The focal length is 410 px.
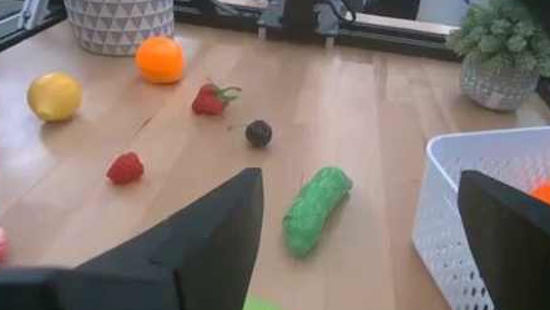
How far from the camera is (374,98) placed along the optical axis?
498mm

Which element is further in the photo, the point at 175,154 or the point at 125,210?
the point at 175,154

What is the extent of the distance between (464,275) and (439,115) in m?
0.277

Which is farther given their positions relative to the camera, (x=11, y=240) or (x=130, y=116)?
(x=130, y=116)

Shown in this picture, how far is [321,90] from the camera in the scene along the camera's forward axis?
504 millimetres

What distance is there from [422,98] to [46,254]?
428 mm

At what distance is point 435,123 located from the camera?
0.456 metres

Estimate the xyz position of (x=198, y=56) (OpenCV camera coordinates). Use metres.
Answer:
(-0.102, -0.134, 0.558)

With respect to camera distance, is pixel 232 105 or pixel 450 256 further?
pixel 232 105

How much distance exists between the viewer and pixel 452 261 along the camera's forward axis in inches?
9.84

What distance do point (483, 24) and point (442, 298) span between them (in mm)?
329

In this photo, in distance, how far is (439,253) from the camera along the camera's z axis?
0.863ft

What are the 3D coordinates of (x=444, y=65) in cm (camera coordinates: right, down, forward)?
(26.4, -13.9, 59.8)

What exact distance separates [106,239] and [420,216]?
223 millimetres

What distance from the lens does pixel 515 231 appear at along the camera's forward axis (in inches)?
2.99

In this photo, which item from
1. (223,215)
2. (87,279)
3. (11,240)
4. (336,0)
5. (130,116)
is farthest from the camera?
(336,0)

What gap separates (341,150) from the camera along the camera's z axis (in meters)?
0.402

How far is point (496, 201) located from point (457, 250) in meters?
0.177

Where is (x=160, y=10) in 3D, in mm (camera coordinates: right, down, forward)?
(-149, -189, 537)

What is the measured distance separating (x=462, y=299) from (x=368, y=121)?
241mm

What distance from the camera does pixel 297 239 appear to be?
288mm

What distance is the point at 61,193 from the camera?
13.24 inches

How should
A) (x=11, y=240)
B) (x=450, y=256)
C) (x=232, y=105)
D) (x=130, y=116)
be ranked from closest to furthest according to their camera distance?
(x=450, y=256)
(x=11, y=240)
(x=130, y=116)
(x=232, y=105)
